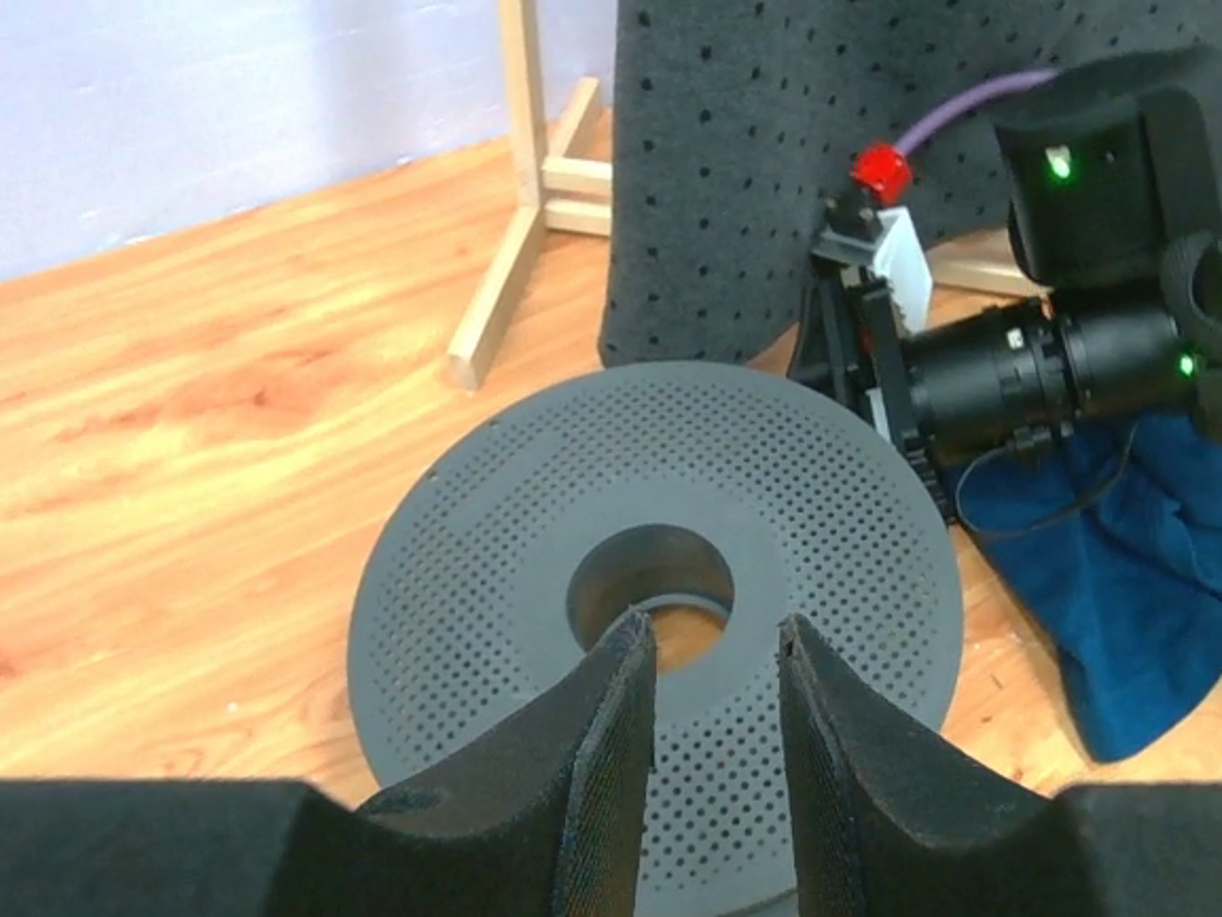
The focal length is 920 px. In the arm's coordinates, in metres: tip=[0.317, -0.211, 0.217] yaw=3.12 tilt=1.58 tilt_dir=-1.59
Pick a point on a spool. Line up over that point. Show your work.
Spool: pixel (502, 532)
Spot straight below the gripper: (696, 890)
Gap right in the picture: about -0.061 m
Gap up in the picture: about 0.087 m
Picture right, in the arm's axes = (cos(yaw), sin(yaw)) = (cos(3.12), sin(3.12)) = (-1.000, 0.022)
Picture up, in the arm's axes = (-sin(yaw), cos(yaw)) = (-0.022, -1.000)
Move = gap right * picture right + gap up * picture up = -0.061 * (-1.000, 0.022) + 0.087 * (-0.022, -1.000) = (0.059, -0.088) m
Goal = tip + move = (0.317, -0.211) + (0.059, -0.088) = (0.376, -0.299) m
Length of the move = sqrt(0.059^2 + (-0.088)^2) = 0.106 m
Lined up before moving (within 0.02 m)? 0.106 >= 0.02, so no
